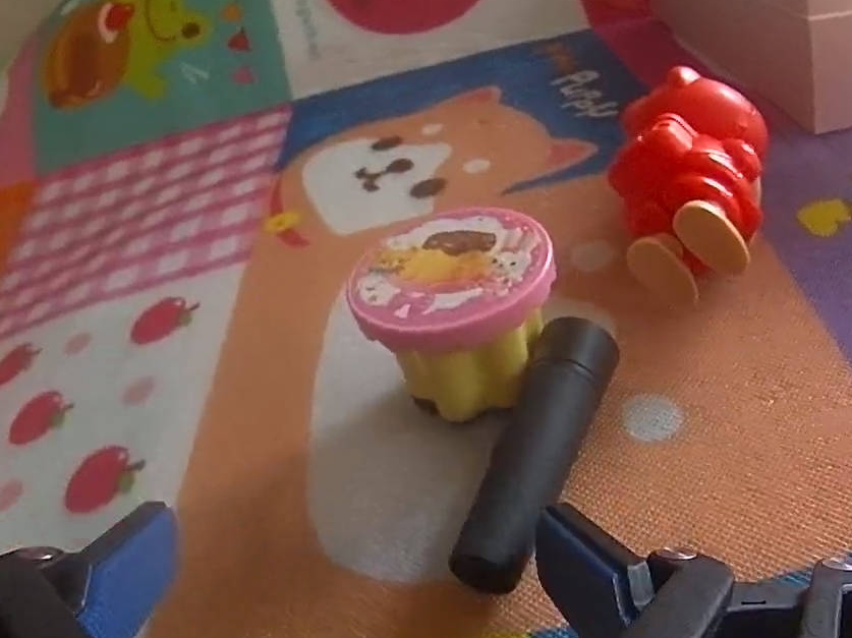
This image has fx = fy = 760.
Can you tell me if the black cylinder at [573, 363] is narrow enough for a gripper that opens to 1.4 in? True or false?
True.
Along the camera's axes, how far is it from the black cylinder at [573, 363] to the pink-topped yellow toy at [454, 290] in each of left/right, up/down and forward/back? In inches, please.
1.2 in to the left, then 0.7 in up, then 0.3 in forward.
